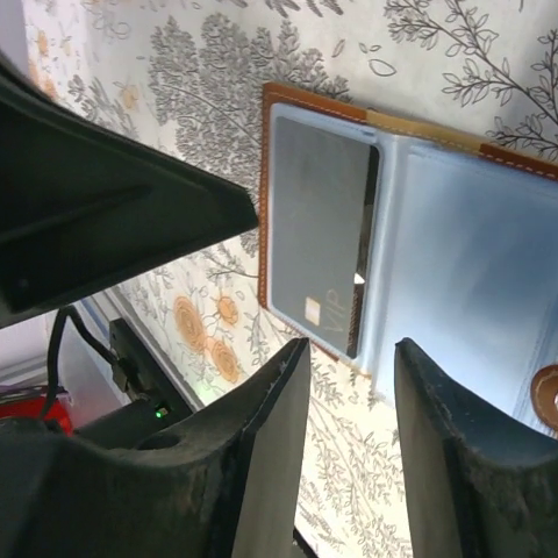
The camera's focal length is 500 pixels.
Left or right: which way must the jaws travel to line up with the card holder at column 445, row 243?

My answer: right.

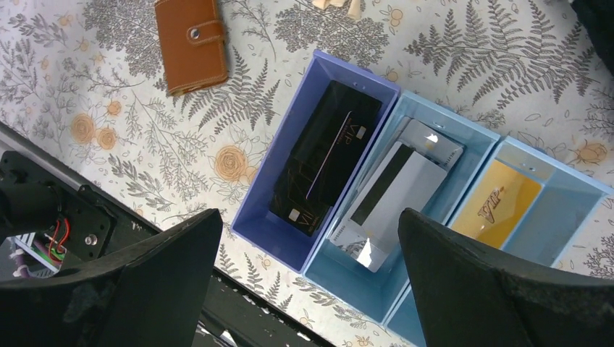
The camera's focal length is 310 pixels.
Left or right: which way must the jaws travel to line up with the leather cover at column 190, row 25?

My answer: left.

